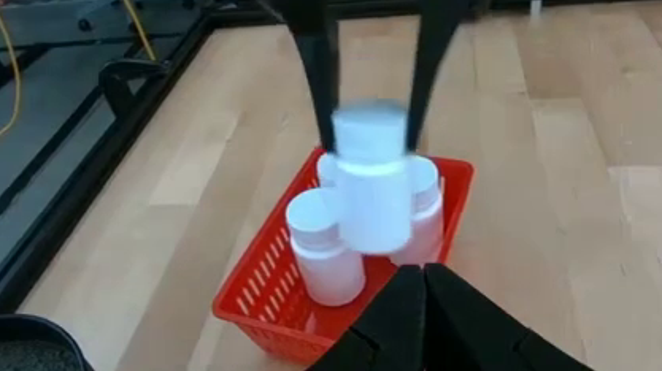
depth to the spot at pixel <445, 107> (cm) = 49.4
the spot at pixel <159, 283> observed depth (cm) = 37.8
measured depth of the spot at pixel <257, 270> (cm) = 31.1
straight-line distance the spot at pixel <445, 107> to the spot at pixel <159, 283> (cm) = 30.1
